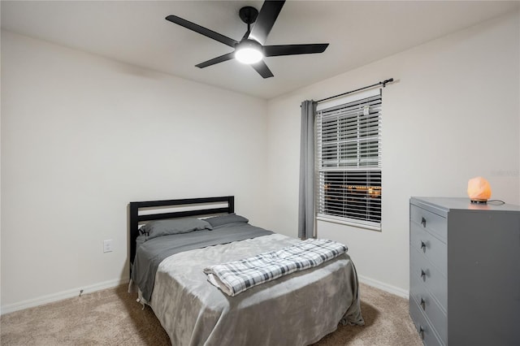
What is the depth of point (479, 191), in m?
1.66
